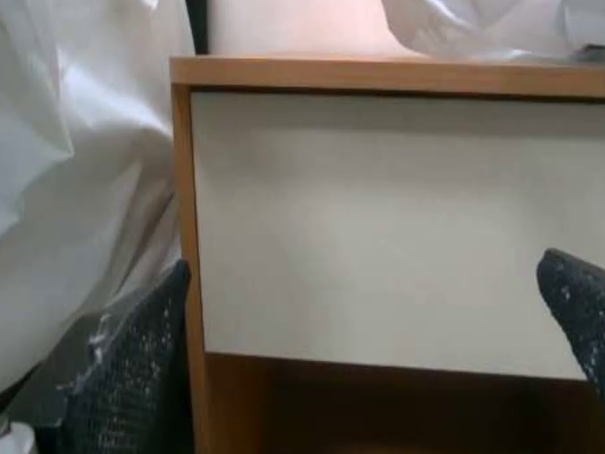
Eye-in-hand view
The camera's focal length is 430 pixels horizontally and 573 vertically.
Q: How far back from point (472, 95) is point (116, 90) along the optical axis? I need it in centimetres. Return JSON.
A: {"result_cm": 7.1}
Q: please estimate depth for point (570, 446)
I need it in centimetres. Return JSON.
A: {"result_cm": 50.3}
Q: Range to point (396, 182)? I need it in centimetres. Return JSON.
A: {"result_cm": 29.3}
